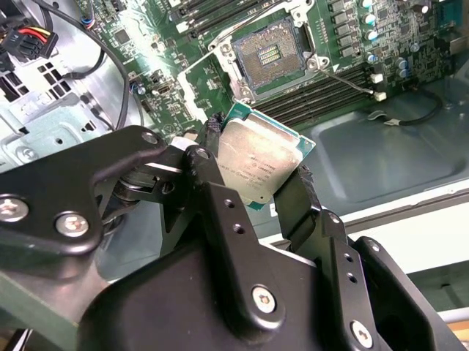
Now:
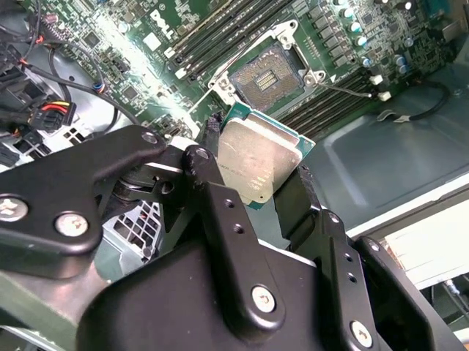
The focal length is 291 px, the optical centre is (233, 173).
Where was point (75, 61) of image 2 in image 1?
out of view
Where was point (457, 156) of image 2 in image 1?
[438, 167]
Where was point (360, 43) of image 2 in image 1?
[369, 37]
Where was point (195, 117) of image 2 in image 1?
[188, 78]
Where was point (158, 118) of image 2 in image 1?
[148, 72]
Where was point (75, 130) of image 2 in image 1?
[52, 66]
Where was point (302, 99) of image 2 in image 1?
[300, 83]
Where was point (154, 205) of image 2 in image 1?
hidden
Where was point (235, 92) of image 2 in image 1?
[235, 60]
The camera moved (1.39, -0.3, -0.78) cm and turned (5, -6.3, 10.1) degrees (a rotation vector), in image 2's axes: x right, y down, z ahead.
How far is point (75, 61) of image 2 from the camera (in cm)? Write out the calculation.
Match in image 1: out of view, so can't triangulate
Depth by eye ~ 28.8 cm
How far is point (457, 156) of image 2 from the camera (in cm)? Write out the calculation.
Match in image 1: (438, 167)
Lens distortion: small
Without the rotation = (438, 167) rotated by (-5, 6.3, -10.1) degrees = (487, 151)
Shift in x = 487 - 457 = 30 px
Pixels from centre = 487 - 233 = 254 px
Depth = (focal length * move right - pixels from centre * move ahead) / shift = (291 * 1.39 - 254 * (-0.78)) / 30 = (404.49 - (-198.12)) / 30 = 602.61 / 30 = 20.1 cm
